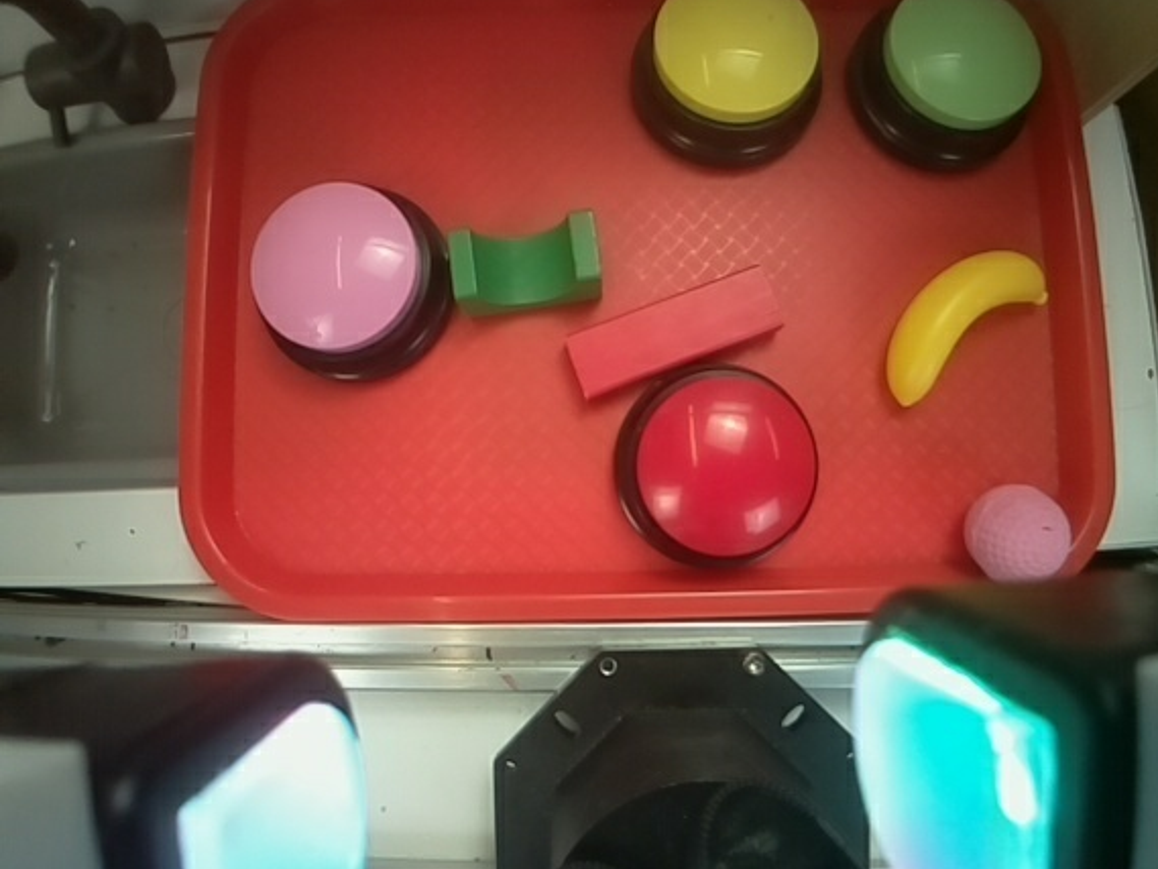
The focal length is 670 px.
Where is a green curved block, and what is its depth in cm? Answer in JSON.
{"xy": [550, 267], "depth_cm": 29.7}
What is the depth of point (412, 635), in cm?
29.7
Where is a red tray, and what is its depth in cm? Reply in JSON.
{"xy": [440, 491], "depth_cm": 30.5}
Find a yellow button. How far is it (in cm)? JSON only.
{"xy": [735, 43], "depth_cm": 28.5}
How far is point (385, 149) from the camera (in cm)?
31.6
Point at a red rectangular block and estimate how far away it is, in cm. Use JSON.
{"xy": [680, 328], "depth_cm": 29.8}
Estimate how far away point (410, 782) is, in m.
0.293
